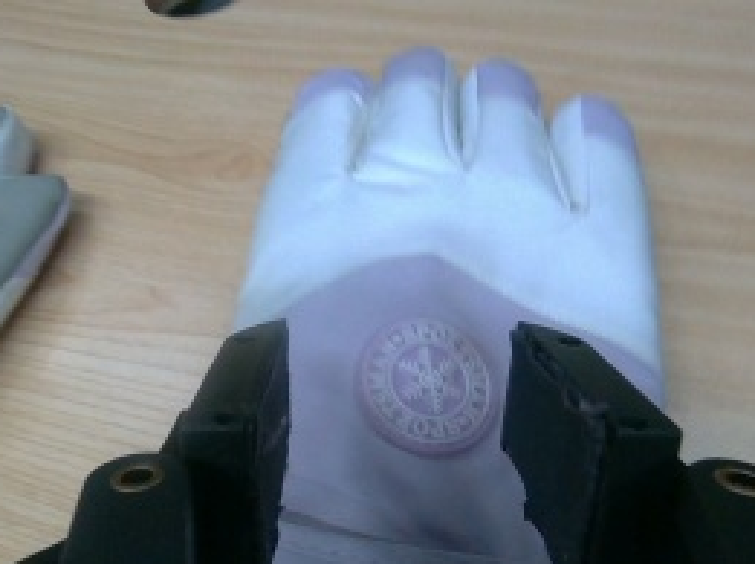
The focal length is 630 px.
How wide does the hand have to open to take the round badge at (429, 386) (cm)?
2.8 centimeters
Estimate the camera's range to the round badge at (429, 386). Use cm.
13.4 centimeters
